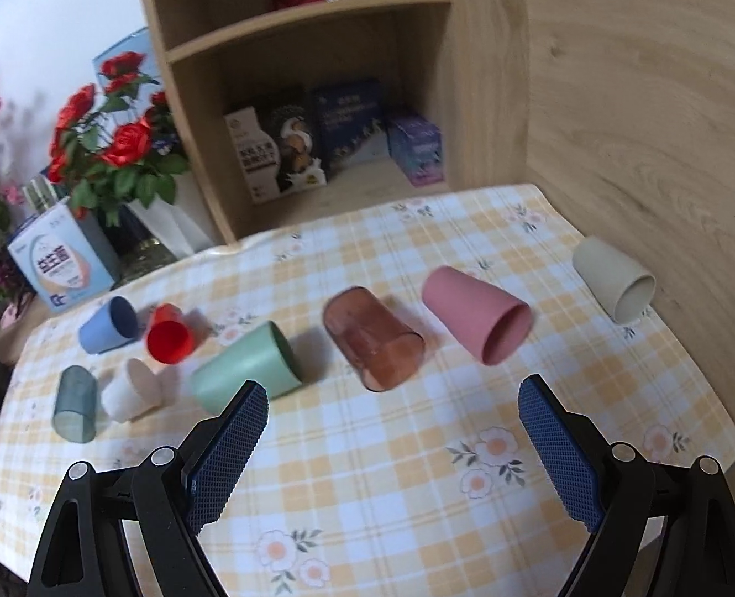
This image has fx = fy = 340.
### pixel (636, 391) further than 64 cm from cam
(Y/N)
N

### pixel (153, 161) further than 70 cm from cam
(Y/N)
N

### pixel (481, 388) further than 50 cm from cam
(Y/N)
N

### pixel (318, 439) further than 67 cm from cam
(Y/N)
N

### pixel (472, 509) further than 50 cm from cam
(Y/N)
N

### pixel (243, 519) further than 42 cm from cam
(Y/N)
N

